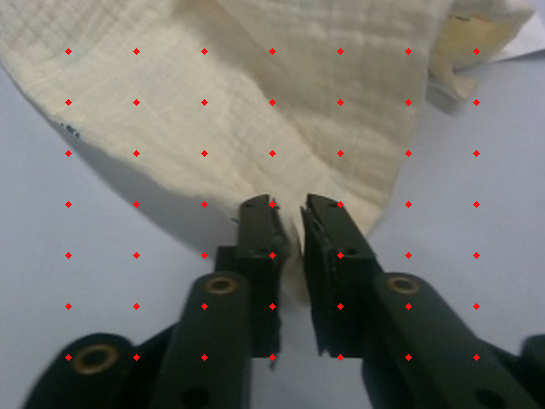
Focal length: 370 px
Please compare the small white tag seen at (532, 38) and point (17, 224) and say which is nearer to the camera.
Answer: point (17, 224)
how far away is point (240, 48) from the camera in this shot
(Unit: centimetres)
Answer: 17.9 centimeters
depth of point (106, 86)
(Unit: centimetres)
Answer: 17.8 centimeters
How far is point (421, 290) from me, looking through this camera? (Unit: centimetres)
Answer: 7.0 centimeters
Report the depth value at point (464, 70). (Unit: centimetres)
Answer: 18.6 centimeters
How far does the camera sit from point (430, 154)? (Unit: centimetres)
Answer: 16.4 centimeters
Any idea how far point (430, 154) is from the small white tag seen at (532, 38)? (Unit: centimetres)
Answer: 9.7 centimeters
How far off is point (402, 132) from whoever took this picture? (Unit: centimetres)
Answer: 13.1 centimeters
